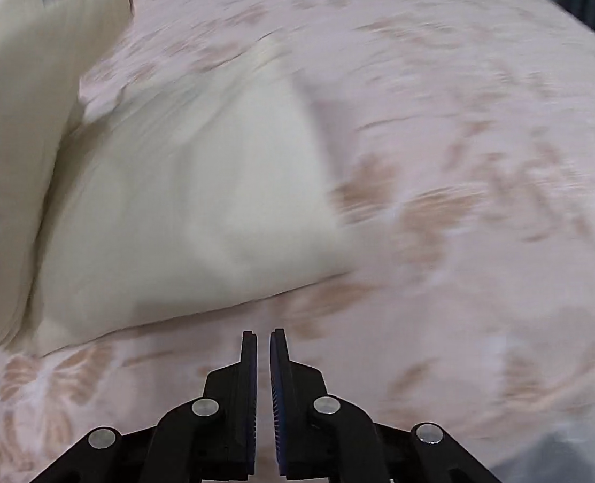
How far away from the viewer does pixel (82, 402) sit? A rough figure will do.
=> 7 inches
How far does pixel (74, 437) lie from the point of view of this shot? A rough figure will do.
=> 7 inches
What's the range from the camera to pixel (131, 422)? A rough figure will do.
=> 7 inches
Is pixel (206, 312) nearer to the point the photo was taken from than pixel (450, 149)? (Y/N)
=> Y
